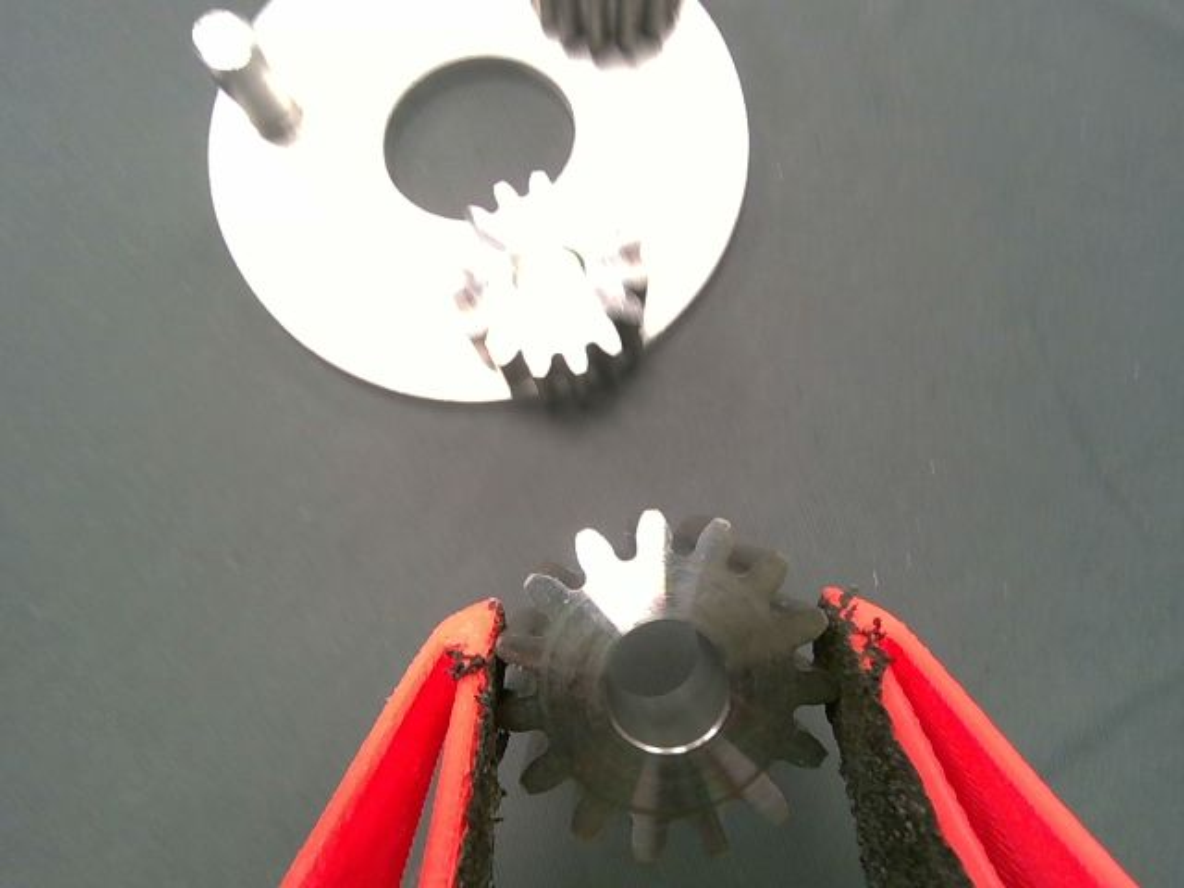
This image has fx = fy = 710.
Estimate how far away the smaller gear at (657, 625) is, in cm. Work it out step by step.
Physical size ≈ 3.5 cm
Endpoints: (644, 515), (680, 818)
Size in the image = √((680 − 644)² + (818 − 515)²) = 305 px
Distance from the camera = focal length × physical size / size in the image = 710 × 3.5 / 305 = 8.1 cm
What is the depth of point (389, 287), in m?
0.18
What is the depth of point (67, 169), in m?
0.19
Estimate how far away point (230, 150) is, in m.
0.19
